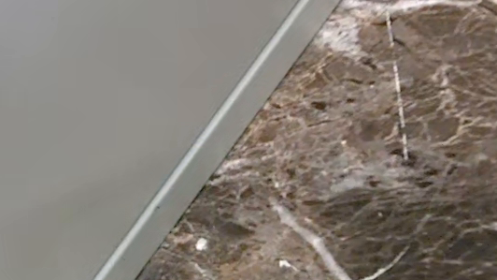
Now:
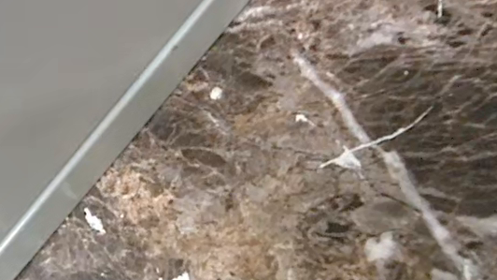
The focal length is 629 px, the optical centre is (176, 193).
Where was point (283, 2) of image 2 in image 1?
[258, 154]
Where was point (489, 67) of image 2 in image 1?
[459, 205]
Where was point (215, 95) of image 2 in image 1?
[200, 245]
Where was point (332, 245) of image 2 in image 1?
out of view
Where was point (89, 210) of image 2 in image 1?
out of view
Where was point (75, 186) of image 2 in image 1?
out of view
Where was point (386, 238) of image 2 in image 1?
out of view
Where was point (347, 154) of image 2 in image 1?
out of view
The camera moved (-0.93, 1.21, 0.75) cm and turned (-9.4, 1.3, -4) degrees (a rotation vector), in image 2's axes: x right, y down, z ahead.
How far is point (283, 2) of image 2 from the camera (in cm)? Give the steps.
Same point in image 1: (258, 154)
Lens distortion: small, but non-square pixels can throw off triangulation
Estimated depth ~ 20.1 cm
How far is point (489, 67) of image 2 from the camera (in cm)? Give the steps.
Same point in image 1: (459, 205)
Lens distortion: small, but non-square pixels can throw off triangulation
Estimated depth ~ 18.1 cm
